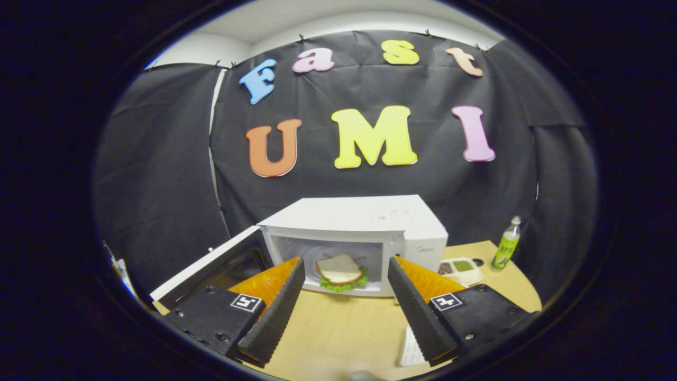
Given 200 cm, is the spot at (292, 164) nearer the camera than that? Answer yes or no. Yes
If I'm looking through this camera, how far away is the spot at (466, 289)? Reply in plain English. The spot at (466, 289) sits about 6.5 cm away.
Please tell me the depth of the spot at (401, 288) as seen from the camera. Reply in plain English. I'd estimate 10.0 cm.
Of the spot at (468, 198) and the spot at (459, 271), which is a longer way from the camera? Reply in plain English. That's the spot at (468, 198).
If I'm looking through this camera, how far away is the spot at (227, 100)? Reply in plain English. Roughly 66.1 cm.
